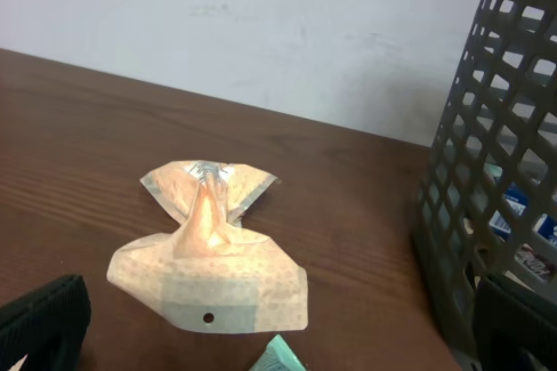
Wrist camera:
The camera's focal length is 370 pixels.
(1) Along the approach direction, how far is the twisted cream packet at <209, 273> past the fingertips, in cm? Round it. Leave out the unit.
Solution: 13
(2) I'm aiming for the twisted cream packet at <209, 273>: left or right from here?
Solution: left
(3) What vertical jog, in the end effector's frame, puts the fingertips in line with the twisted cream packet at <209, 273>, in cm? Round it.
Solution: down 11
